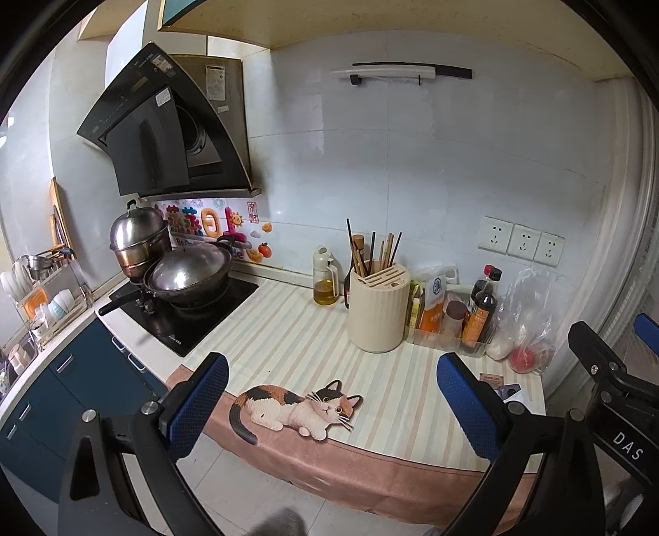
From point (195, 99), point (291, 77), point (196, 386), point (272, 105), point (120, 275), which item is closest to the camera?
point (196, 386)

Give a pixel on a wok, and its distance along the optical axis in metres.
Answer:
(189, 276), 0.715 metres

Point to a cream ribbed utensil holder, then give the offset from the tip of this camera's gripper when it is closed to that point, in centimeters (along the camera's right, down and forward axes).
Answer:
(376, 311), offset (10.0, 3.6, 44.8)

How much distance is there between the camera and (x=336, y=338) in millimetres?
699

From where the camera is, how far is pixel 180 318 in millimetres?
759

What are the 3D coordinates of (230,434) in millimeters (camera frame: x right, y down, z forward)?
(-235, 350, 468)

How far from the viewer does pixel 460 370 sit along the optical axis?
3.59 inches

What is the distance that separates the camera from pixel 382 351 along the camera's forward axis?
0.646 metres

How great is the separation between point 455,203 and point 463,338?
36.0cm

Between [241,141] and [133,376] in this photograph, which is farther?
[133,376]

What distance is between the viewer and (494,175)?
1.615 ft

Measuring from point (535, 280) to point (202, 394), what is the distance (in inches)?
26.48

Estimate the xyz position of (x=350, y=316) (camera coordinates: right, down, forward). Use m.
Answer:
(0.044, 0.090, 0.641)

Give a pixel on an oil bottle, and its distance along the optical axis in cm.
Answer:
(325, 282), 78.4 cm

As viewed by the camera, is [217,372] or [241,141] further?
[241,141]

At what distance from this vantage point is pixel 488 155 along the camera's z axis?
473 mm

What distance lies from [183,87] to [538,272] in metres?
0.970

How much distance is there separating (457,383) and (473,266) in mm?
655

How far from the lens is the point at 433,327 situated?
666mm

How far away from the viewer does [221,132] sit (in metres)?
0.548
